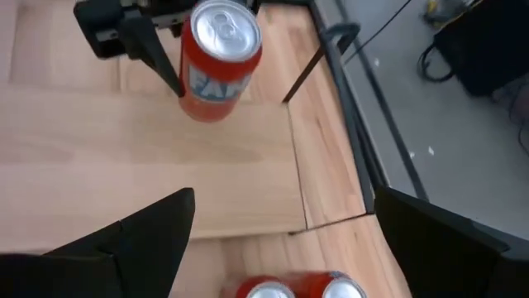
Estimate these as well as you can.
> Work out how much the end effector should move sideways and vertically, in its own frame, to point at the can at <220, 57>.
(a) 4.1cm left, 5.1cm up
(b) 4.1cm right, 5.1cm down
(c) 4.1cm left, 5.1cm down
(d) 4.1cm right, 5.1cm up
a
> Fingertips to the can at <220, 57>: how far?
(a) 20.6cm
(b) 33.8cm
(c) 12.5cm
c
